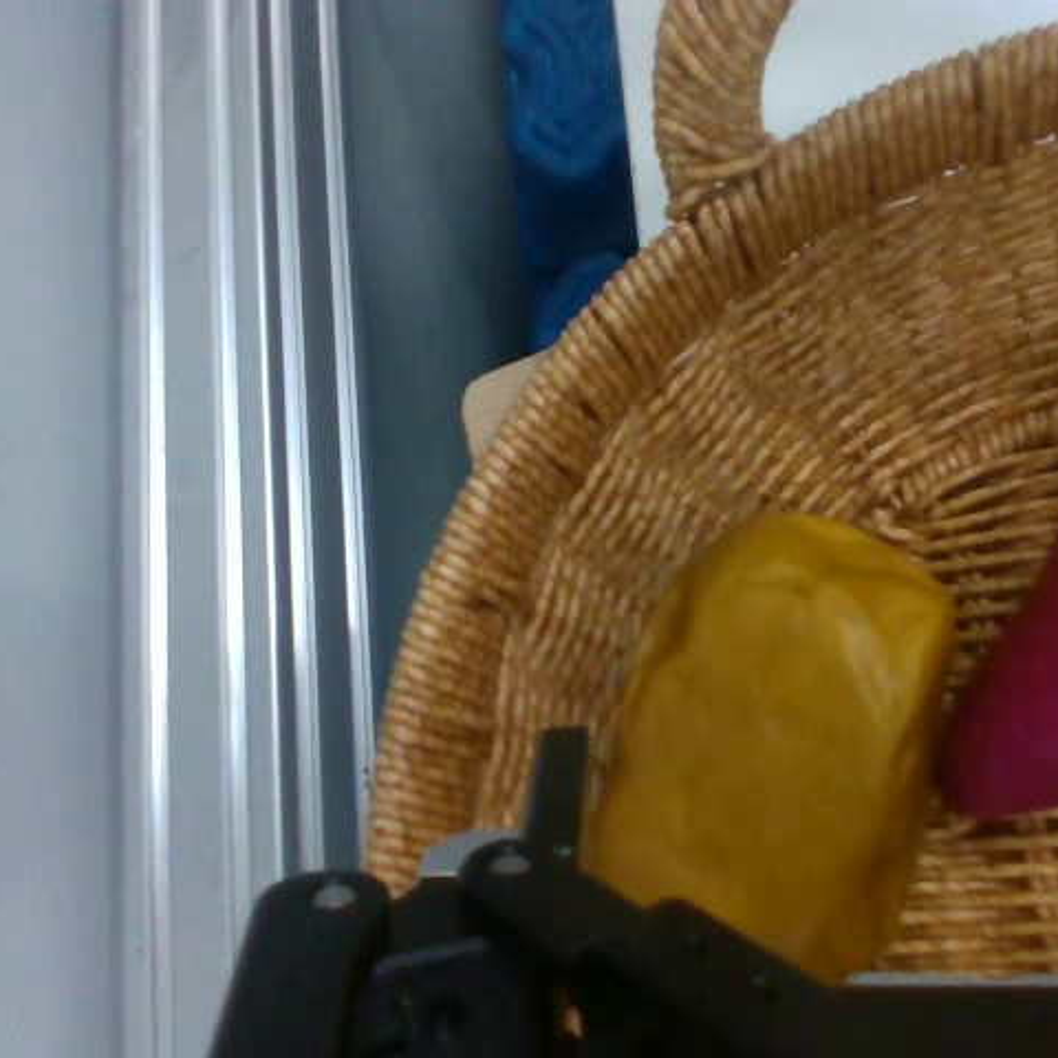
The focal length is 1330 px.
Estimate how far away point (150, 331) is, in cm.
42.9
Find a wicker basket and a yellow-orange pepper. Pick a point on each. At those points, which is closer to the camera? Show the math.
Wicker basket: pixel (902, 314), depth ~ 26.3 cm
Yellow-orange pepper: pixel (770, 783), depth ~ 22.9 cm
Depths: 22.9 < 26.3
Closer to the camera: yellow-orange pepper
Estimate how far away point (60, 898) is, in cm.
37.8
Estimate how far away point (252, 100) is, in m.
0.444
